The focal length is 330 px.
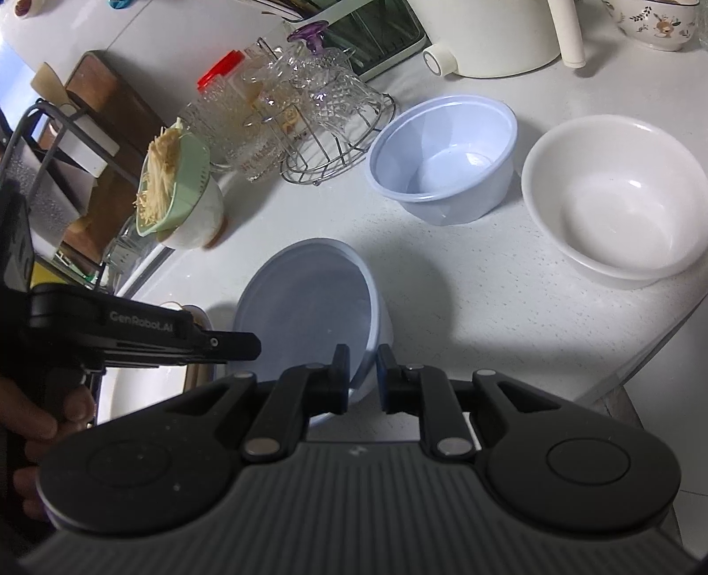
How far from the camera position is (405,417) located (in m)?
0.18

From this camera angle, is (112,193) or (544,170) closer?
(544,170)

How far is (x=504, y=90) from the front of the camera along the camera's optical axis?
276mm

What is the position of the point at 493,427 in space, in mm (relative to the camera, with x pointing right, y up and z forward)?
(32, -38, 67)

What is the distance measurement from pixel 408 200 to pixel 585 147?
0.406ft

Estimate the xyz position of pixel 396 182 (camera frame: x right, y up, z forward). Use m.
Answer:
(0.031, 0.072, 0.259)

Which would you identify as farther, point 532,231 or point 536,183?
point 532,231

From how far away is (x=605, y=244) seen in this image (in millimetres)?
157

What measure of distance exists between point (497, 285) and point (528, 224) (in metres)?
0.05

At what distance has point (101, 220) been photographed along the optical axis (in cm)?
49.6

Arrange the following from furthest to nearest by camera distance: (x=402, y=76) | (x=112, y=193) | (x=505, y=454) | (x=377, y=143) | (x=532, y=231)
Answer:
(x=112, y=193)
(x=402, y=76)
(x=377, y=143)
(x=532, y=231)
(x=505, y=454)

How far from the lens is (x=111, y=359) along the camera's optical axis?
0.12 meters

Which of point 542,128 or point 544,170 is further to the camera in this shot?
point 542,128

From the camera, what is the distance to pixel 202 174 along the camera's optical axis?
1.183 feet

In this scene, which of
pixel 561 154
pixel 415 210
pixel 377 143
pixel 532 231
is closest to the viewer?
pixel 561 154

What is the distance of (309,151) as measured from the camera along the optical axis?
404 millimetres

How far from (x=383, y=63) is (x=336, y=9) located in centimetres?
11.4

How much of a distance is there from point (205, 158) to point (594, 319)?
1.407 feet

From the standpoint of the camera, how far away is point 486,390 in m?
0.08

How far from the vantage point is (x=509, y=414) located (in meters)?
0.06

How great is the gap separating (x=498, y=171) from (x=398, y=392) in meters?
0.15

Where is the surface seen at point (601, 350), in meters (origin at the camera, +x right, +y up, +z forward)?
(0.128, -0.043, 0.134)

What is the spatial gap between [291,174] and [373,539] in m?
0.40
